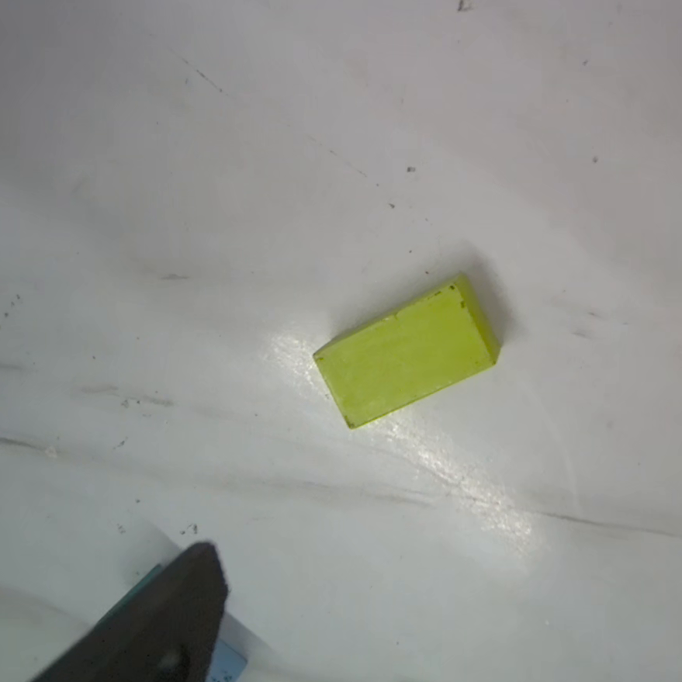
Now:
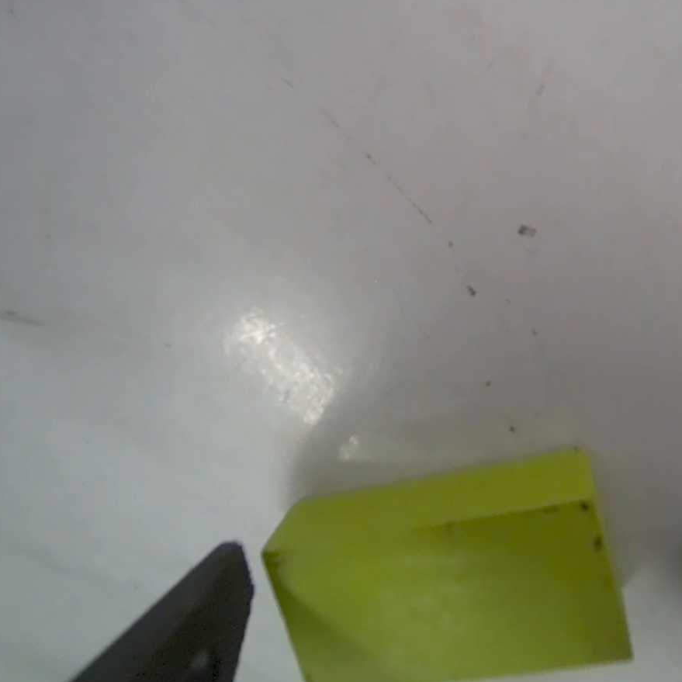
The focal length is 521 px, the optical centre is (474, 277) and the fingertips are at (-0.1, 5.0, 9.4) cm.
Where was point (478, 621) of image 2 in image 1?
[417, 363]
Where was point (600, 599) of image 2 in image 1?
[470, 333]
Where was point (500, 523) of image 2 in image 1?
[417, 307]
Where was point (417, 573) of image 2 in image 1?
[386, 345]
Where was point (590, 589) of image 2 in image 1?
[464, 328]
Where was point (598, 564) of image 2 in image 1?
[465, 314]
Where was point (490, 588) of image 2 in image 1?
[420, 343]
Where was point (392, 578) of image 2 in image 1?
[375, 351]
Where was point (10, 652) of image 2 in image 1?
[194, 476]
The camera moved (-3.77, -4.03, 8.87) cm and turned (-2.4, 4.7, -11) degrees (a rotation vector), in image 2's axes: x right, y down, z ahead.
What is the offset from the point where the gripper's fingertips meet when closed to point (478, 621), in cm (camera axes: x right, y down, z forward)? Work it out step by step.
Match in image 1: (417, 363)
Lens distortion: small
With the camera's turn undone = (417, 363) rotated by (2.4, -4.7, 11) degrees = (360, 325)
Disparity in y = 325 - 621 = -296 px
Pixels from centre = 325 - 277 = 48 px
Depth = (focal length * move down - pixels from centre * move ahead) / disparity = (521 * (-4.03) - 48 * 8.87) / (-296) = (-2099.63 - 425.76) / (-296) = -2525.39 / (-296) = 8.5 cm
Right of the camera: about 0.1 cm
Down from the camera: about 5.3 cm
Offset = (right, down, depth) - fingertips = (0.1, 5.3, 8.5) - (-0.1, 5.0, 9.4) = (0.2, 0.3, -0.9) cm
Would the fingertips close on that exact spot? yes
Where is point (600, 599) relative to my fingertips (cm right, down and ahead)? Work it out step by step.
Match in image 1: (470, 333)
Lens distortion: small
With the camera's turn undone = (470, 333) rotated by (2.4, -4.7, 11) degrees = (419, 305)
Disparity in y = 305 - 599 = -294 px
Pixels from centre = 305 - 277 = 28 px
Depth = (focal length * move down - pixels from centre * move ahead) / disparity = (521 * (-4.03) - 28 * 8.87) / (-294) = (-2099.63 - 248.36) / (-294) = -2347.99 / (-294) = 8.0 cm
Right of the camera: about 1.9 cm
Down from the camera: about 4.6 cm
Offset = (right, down, depth) - fingertips = (1.9, 4.6, 8.0) - (-0.1, 5.0, 9.4) = (2.0, -0.4, -1.4) cm
Would the fingertips close on that exact spot? maybe
